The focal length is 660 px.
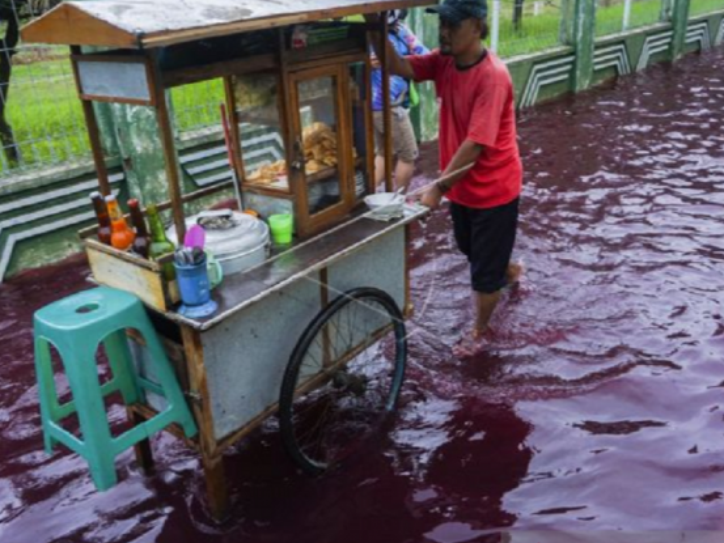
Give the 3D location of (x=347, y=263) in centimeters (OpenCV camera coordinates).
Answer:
(-6, -3, 295)

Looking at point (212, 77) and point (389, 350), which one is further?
point (389, 350)

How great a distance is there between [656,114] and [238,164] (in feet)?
24.8

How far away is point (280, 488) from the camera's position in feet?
9.61

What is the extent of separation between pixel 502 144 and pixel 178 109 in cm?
330

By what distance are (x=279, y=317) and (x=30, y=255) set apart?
3.17m

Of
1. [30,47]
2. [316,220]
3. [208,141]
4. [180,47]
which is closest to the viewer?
[180,47]

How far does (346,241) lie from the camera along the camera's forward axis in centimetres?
285

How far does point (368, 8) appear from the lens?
8.81 ft

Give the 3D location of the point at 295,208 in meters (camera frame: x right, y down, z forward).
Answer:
(-0.29, -0.27, 2.83)

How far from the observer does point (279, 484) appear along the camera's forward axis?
2954mm

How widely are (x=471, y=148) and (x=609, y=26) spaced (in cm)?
928

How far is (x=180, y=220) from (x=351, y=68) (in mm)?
1067

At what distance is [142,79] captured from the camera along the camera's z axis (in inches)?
83.6

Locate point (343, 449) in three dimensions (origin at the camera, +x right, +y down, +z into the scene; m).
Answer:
(-0.09, 0.85, 3.16)

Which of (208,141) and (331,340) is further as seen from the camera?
(208,141)

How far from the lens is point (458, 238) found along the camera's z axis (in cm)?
385

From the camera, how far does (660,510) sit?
269cm

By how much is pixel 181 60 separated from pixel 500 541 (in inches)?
84.9

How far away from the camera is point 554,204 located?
19.7 feet

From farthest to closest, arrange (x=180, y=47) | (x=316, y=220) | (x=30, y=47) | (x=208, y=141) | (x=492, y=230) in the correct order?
(x=208, y=141) > (x=30, y=47) > (x=492, y=230) > (x=316, y=220) > (x=180, y=47)

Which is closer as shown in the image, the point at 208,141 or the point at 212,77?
the point at 212,77

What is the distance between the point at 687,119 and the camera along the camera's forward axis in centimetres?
851
